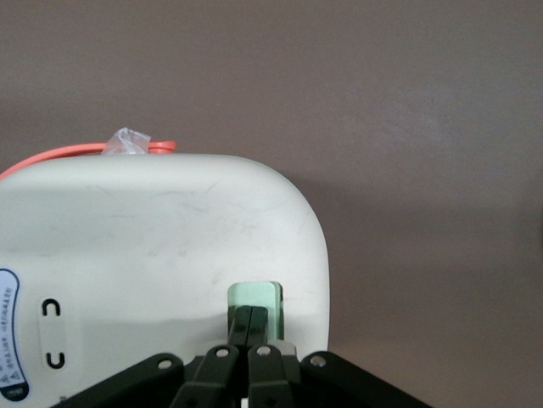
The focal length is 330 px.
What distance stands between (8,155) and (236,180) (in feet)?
0.954

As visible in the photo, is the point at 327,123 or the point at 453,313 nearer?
the point at 327,123

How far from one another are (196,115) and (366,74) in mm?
171

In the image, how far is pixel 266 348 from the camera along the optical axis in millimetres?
109

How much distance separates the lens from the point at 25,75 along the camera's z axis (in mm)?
306

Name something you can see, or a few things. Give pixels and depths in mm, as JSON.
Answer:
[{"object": "green button", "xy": [254, 298], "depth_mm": 150}, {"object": "rice cooker", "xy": [160, 246], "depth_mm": 146}]

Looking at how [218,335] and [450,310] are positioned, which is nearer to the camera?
[218,335]

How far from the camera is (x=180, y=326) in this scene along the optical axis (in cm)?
15.0

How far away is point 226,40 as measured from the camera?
1.018 ft

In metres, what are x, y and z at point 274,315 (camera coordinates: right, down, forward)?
(0.000, 0.051, 0.151)

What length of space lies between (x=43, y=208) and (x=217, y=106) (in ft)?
0.667

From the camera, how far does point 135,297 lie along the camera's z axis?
0.482 feet

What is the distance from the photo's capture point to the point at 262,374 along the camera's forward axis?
0.311ft

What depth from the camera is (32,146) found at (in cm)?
31.4

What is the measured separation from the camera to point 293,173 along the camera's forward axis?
1.076 ft

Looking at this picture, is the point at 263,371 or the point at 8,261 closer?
the point at 263,371

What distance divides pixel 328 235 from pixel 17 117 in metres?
0.324

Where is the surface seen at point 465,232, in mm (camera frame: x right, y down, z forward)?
(201, 29, 343)
